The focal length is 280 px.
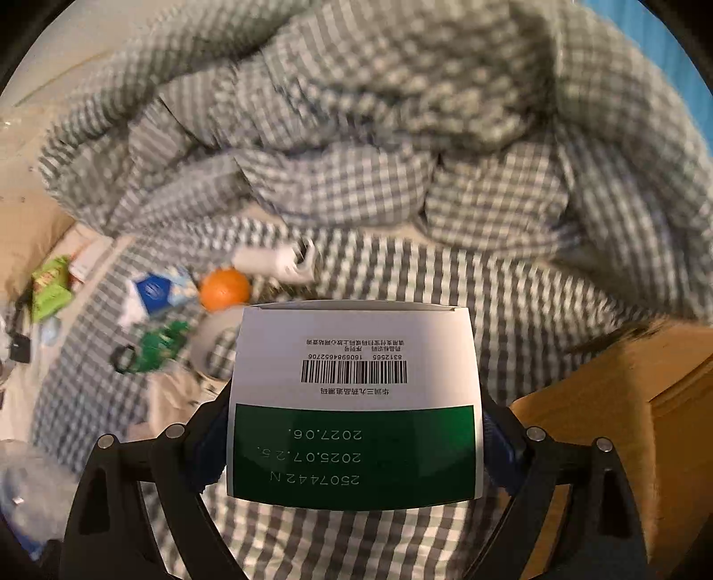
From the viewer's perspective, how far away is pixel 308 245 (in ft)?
0.90

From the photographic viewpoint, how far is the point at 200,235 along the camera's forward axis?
1.130 ft

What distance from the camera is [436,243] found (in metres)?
0.33

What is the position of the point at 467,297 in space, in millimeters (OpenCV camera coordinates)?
(119, -2, 279)

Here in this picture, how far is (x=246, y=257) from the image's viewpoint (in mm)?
287

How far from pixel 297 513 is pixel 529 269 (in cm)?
35.1

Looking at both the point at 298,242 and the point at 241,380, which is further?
the point at 298,242

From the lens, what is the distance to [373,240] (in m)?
0.33

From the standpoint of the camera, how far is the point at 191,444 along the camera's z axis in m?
0.06

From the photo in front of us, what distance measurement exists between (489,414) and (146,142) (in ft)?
1.64

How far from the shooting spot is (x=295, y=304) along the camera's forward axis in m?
0.10

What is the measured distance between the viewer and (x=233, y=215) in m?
0.39

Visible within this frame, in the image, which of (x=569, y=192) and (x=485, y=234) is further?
(x=485, y=234)

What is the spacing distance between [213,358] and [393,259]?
0.22 meters

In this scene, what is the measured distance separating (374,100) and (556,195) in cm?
22.1

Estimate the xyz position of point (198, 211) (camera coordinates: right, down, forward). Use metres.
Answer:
(-0.237, -0.132, 0.350)

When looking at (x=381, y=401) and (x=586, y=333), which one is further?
(x=586, y=333)
